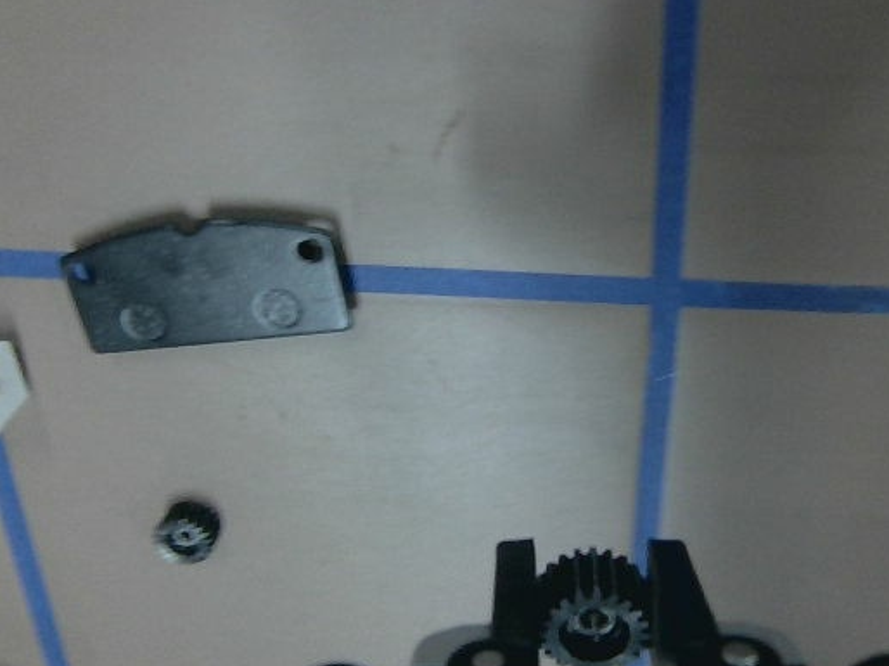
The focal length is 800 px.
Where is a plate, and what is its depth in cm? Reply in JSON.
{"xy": [204, 284], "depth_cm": 25.6}
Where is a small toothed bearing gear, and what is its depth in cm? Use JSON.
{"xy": [590, 630], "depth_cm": 15.0}
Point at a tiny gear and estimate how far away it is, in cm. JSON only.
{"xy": [189, 530], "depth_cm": 29.6}
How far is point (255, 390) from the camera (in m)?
0.283
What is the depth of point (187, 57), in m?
0.240
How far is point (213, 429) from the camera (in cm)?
28.9
